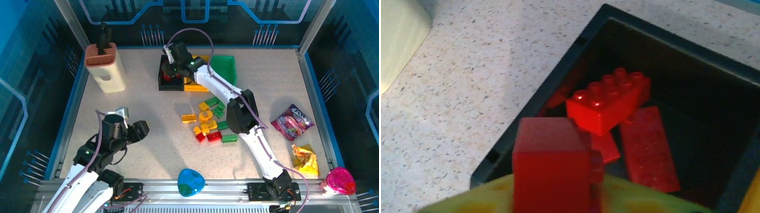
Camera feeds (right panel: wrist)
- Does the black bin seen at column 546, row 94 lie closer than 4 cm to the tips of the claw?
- no
